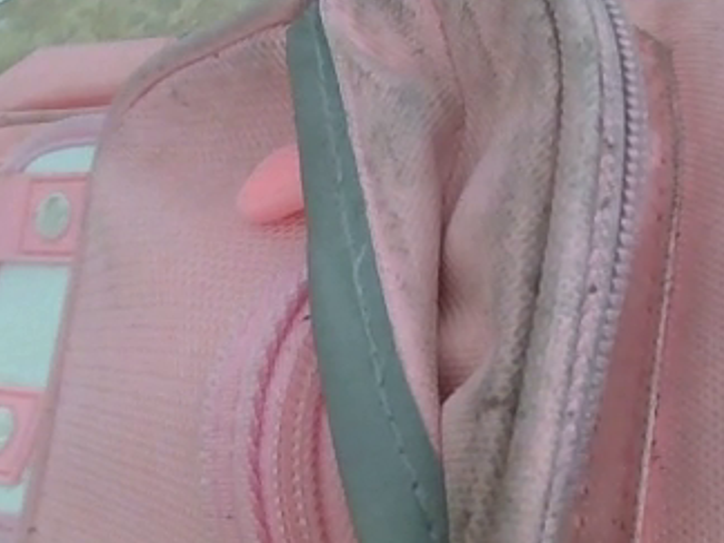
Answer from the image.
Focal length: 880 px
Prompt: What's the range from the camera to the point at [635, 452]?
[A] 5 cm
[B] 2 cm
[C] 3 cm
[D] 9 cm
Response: [D]

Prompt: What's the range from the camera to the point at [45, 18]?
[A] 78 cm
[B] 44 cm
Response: [B]

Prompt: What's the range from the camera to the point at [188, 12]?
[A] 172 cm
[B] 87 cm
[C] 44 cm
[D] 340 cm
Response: [C]

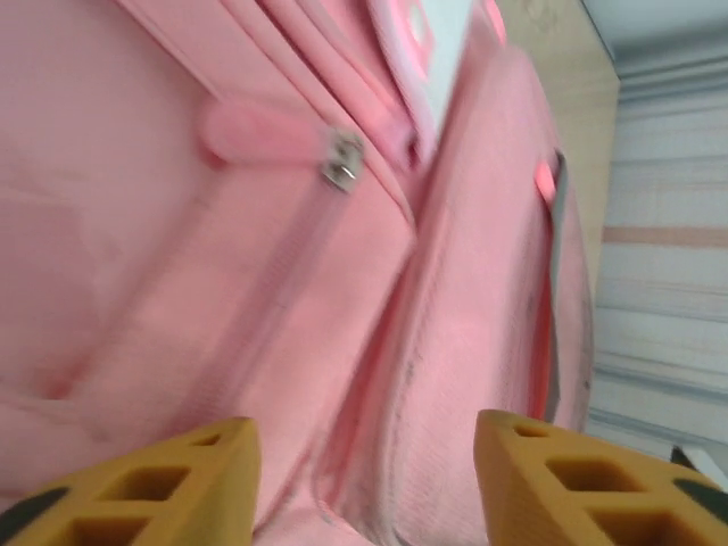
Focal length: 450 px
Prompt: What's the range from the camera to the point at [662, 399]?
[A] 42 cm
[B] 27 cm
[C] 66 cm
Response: [C]

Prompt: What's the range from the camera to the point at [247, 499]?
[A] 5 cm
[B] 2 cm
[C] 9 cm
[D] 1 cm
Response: [C]

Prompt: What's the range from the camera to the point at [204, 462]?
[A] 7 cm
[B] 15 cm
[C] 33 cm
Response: [A]

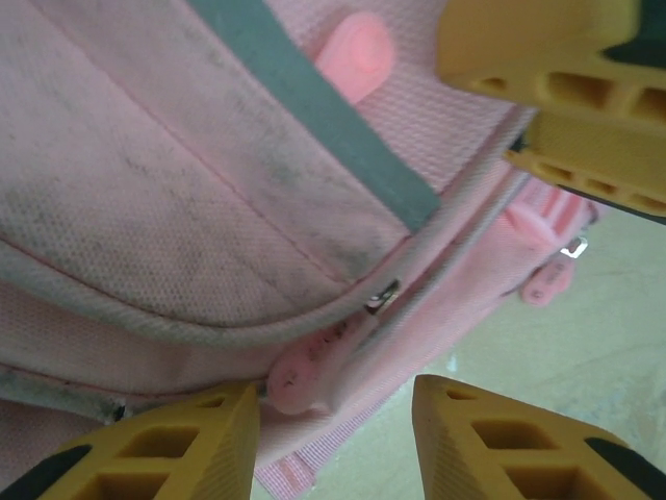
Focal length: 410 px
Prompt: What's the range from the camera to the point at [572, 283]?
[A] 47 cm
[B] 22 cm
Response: [B]

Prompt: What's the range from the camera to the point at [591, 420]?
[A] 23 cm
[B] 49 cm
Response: [A]

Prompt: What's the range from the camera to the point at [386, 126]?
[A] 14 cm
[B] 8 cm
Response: [B]

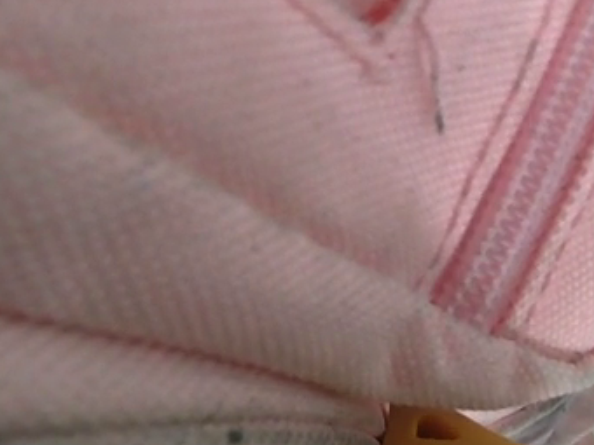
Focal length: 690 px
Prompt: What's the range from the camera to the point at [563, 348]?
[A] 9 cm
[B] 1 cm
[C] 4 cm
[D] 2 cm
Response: [A]

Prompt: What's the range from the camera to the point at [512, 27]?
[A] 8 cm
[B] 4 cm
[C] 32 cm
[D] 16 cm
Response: [A]

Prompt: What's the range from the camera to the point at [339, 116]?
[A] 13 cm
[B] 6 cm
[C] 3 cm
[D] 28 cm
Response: [B]

